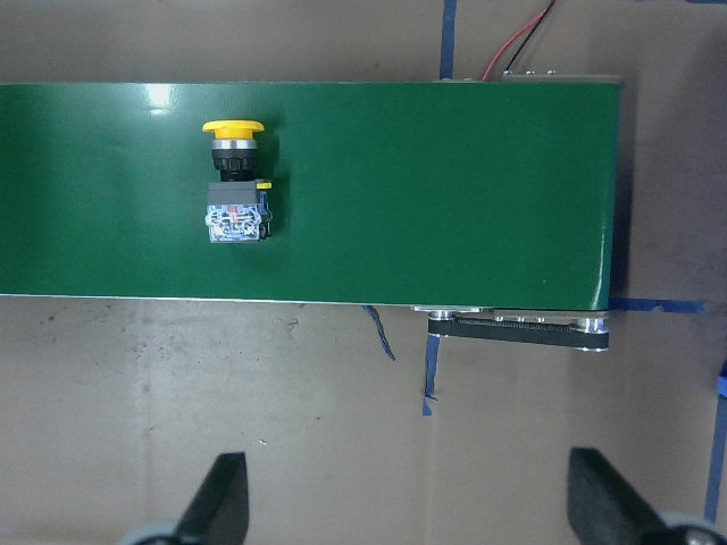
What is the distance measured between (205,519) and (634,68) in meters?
0.433

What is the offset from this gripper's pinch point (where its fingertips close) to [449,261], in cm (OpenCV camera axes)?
(4.5, -6.6, 19.7)

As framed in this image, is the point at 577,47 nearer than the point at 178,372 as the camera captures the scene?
Yes

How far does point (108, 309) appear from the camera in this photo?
1.491ft

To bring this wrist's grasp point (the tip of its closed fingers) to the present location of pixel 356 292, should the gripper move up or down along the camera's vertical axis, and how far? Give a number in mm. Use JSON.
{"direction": "up", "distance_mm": 45}

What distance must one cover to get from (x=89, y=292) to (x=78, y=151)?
3.91 inches

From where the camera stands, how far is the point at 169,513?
1.552 ft

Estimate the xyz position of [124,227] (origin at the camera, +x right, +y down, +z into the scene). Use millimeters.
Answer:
(-169, -33, 371)

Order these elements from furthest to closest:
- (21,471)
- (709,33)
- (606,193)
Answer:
1. (21,471)
2. (709,33)
3. (606,193)

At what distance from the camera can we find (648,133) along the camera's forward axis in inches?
16.10

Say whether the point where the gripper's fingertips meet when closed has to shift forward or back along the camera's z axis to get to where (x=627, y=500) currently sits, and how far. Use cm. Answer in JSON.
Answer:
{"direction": "back", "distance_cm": 4.5}

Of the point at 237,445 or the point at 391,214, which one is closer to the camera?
the point at 391,214

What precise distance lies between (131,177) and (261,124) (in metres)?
0.100

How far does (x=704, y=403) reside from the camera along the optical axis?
0.433 m

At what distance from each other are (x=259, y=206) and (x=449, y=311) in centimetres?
15.3

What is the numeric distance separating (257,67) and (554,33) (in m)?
0.233

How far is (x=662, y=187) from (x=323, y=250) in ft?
0.894

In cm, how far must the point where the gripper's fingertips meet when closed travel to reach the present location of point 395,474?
31.9

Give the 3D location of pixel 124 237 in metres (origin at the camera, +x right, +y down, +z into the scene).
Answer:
(-0.170, -0.026, 0.372)

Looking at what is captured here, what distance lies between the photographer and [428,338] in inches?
17.35

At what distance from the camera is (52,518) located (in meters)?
0.480

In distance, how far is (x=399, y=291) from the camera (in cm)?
36.2

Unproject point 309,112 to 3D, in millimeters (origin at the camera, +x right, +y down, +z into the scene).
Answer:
(-37, -108, 352)

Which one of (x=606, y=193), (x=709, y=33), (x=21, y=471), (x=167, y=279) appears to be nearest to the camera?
(x=606, y=193)

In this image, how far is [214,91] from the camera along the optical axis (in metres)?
0.355

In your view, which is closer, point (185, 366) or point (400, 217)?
point (400, 217)

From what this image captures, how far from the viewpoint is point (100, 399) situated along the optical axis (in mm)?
464
